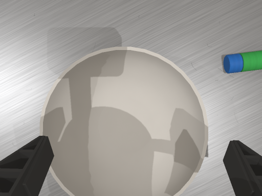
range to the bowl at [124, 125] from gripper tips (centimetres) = 11
